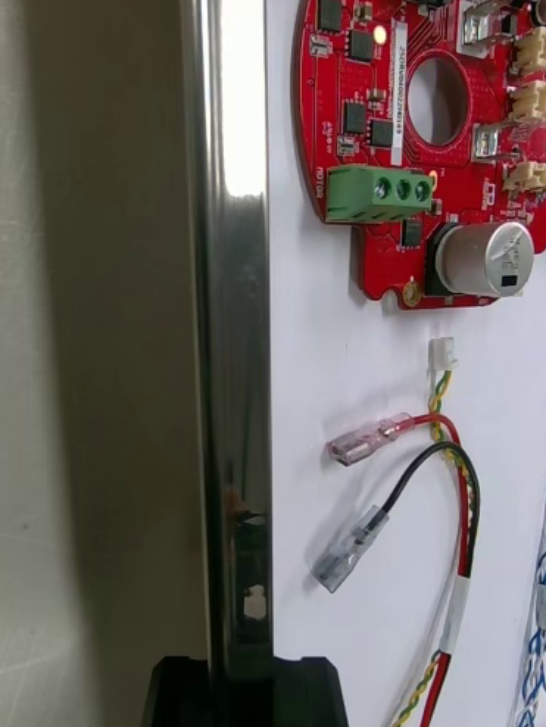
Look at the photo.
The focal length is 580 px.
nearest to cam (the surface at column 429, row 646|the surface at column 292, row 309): surface at column 292, row 309
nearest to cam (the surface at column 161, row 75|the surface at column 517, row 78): surface at column 161, row 75
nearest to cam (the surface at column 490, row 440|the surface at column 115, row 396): surface at column 115, row 396
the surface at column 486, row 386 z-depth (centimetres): 18.4
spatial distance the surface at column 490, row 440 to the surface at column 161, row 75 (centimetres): 15.0
